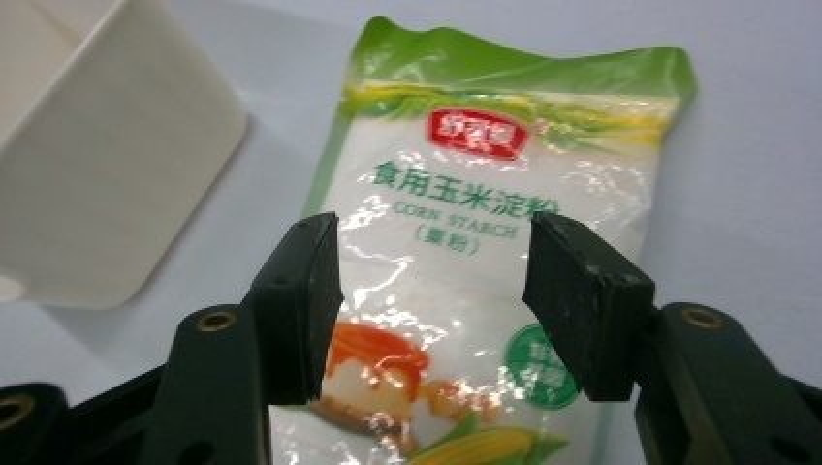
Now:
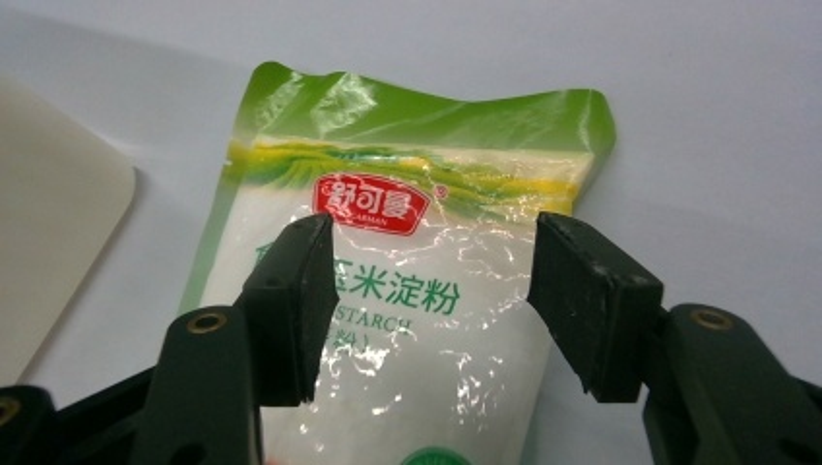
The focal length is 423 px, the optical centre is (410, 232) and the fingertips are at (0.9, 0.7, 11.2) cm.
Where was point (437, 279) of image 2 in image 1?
[538, 197]
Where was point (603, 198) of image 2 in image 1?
[690, 132]
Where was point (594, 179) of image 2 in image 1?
[680, 117]
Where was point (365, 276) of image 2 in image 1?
[473, 192]
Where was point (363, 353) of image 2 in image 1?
[475, 252]
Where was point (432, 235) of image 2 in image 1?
[534, 160]
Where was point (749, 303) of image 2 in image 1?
out of view
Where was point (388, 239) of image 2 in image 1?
[494, 162]
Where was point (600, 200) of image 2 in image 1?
[686, 134]
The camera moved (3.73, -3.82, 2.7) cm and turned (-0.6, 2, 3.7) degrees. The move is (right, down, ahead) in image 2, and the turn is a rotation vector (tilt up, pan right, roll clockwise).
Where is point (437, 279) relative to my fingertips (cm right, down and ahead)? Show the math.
Same point in image 1: (538, 197)
Lens distortion: small
With the camera's turn undone = (538, 197) rotated by (0.6, -2, -3.7) degrees = (520, 185)
Shift in y = 185 - 279 = -94 px
Pixels from centre = 185 - 232 = -47 px
Depth = (focal length · move down - pixels from centre · move ahead) / shift = (423 · (-3.82) - (-47) · 2.7) / (-94) = (-1615.86 - (-126.9)) / (-94) = -1488.96 / (-94) = 15.8 cm
Right of the camera = (x - centre x) · depth / focal length = (437 - 410) · 15.8 / 423 = 1.0 cm
Down from the camera = (y - centre y) · depth / focal length = (279 - 232) · 15.8 / 423 = 1.8 cm
From the fingertips = (right, down, depth) - fingertips = (1.0, 1.8, 15.8) - (0.9, 0.7, 11.2) = (0.1, 1.1, 4.6) cm
Between the fingers? no
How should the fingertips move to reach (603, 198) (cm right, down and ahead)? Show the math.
Same point in image 1: (690, 132)
Lens distortion: small
With the camera's turn undone = (690, 132) rotated by (0.6, -2, -3.7) degrees = (663, 112)
Shift in y = 112 - 198 = -86 px
Pixels from centre = 112 - 232 = -120 px
Depth = (focal length · move down - pixels from centre · move ahead) / shift = (423 · (-3.82) - (-120) · 2.7) / (-86) = (-1615.86 - (-324)) / (-86) = -1291.86 / (-86) = 15.0 cm
Right of the camera = (x - centre x) · depth / focal length = (603 - 410) · 15.0 / 423 = 6.8 cm
Down from the camera = (y - centre y) · depth / focal length = (198 - 232) · 15.0 / 423 = -1.2 cm
From the fingertips = (right, down, depth) - fingertips = (6.8, -1.2, 15.0) - (0.9, 0.7, 11.2) = (5.9, -1.9, 3.8) cm
Between the fingers? no
